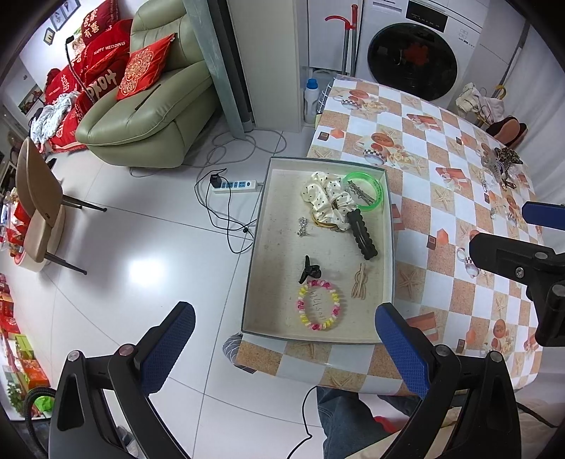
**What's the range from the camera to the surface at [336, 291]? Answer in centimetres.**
31.5 cm

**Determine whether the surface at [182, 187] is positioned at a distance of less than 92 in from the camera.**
yes

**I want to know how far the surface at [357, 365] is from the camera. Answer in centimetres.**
27.6 cm

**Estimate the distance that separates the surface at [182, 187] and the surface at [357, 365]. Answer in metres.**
1.152 m

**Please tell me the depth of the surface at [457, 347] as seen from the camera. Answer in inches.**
10.4 in

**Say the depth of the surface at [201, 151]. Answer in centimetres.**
114.6 cm

